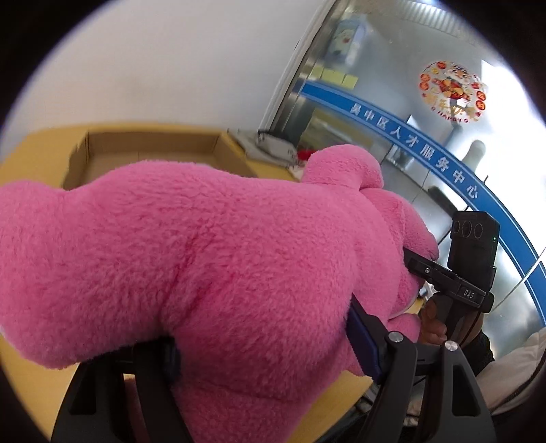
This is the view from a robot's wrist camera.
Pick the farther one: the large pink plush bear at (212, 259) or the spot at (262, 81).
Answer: the spot at (262, 81)
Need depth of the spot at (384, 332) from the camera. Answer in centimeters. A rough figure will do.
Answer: 7 centimetres
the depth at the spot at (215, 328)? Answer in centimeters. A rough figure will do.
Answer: 6 centimetres
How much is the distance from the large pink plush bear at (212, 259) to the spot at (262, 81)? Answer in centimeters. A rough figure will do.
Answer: 117 centimetres
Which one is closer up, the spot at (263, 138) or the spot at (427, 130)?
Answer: the spot at (427, 130)
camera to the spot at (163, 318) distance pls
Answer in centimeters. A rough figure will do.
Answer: 6 centimetres
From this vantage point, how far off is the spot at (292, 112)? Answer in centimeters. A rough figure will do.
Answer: 109 centimetres
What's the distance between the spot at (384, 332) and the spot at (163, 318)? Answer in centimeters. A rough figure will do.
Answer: 8 centimetres
